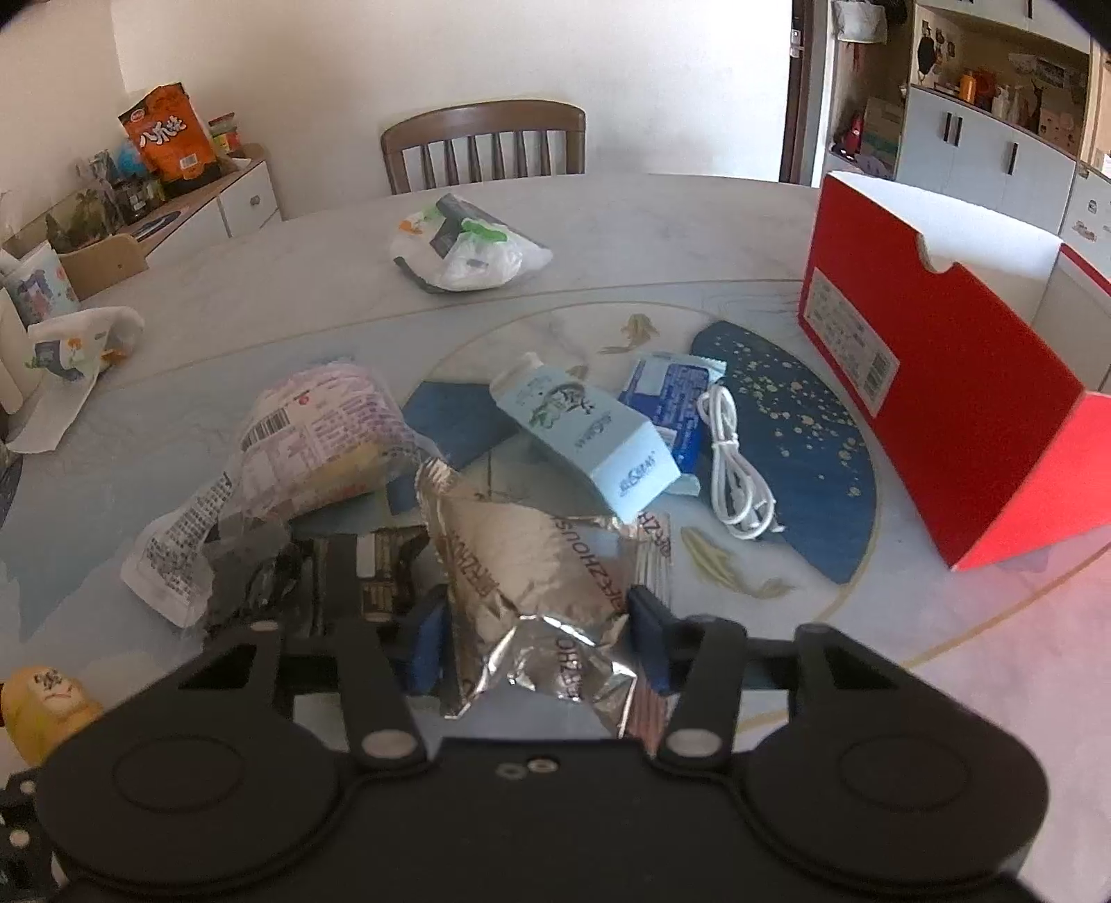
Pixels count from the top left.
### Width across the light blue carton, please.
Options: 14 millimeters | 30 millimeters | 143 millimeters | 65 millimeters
30 millimeters

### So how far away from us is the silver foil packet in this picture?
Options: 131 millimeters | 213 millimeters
131 millimeters

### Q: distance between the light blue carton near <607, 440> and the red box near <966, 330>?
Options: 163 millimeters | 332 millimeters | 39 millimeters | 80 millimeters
163 millimeters

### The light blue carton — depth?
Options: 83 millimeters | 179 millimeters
179 millimeters

